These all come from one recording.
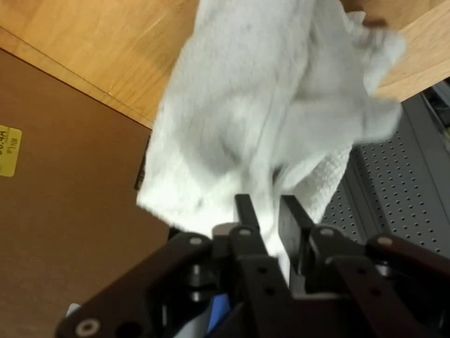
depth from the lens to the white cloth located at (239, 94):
188 mm
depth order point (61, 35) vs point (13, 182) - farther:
point (61, 35)
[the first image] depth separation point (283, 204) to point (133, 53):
156 mm
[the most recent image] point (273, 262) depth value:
102 mm
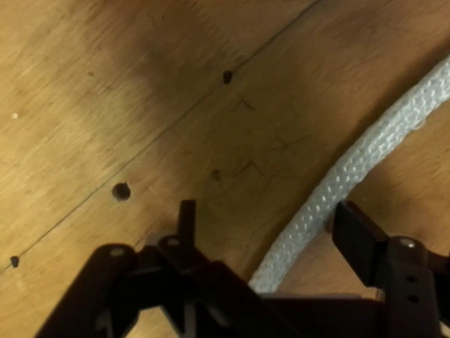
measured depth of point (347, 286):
181 mm
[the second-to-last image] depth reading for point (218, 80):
190 mm
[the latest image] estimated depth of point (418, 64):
165 mm
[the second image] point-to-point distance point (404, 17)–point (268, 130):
79 mm
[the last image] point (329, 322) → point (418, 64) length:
132 mm
